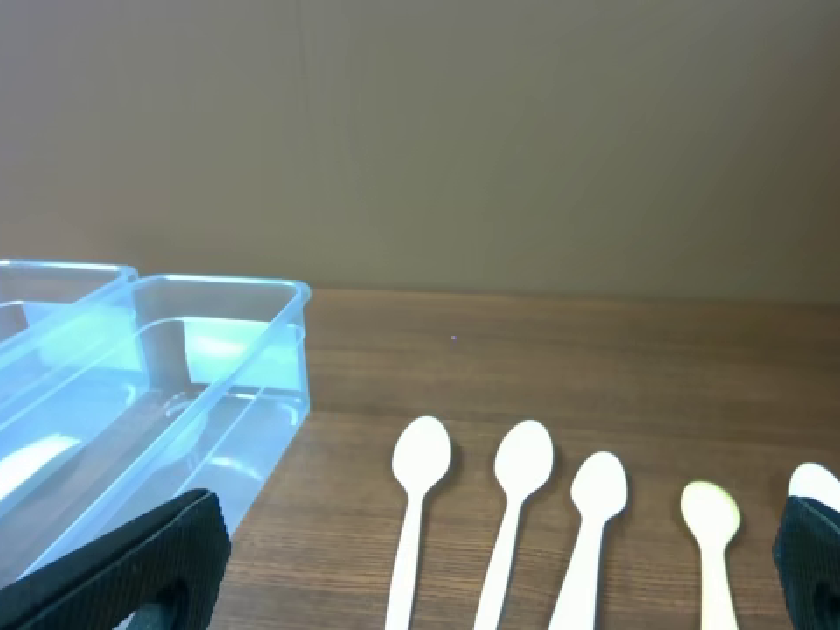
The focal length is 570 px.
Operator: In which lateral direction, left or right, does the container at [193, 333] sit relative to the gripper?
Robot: left
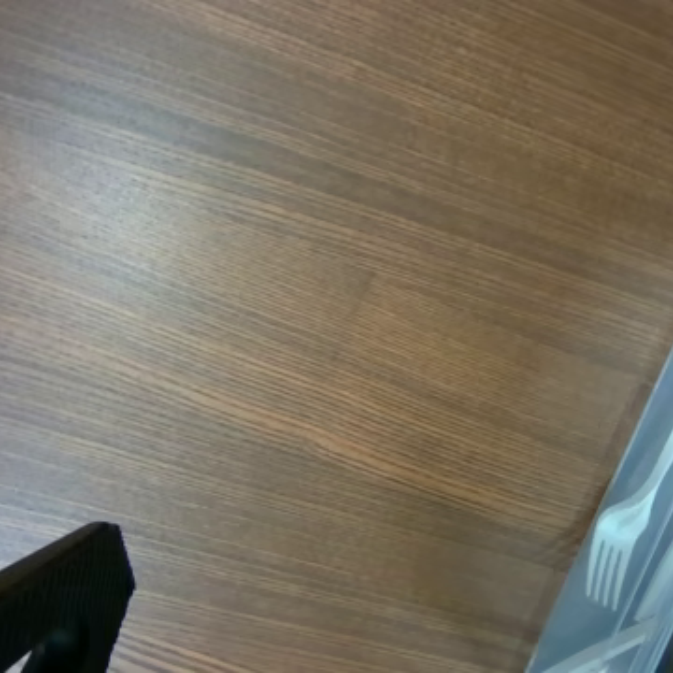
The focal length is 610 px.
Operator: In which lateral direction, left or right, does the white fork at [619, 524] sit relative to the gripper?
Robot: right
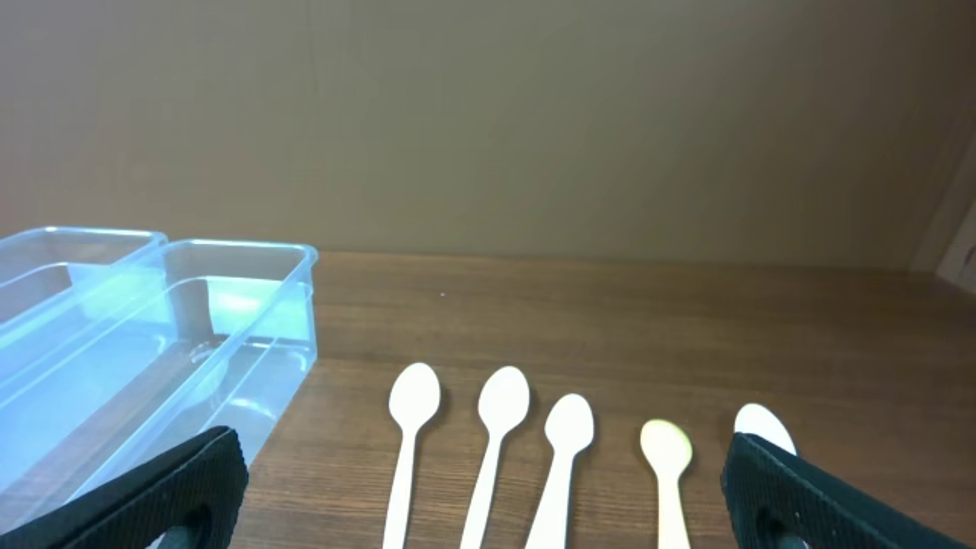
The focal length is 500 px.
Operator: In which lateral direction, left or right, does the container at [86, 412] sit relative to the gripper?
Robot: left
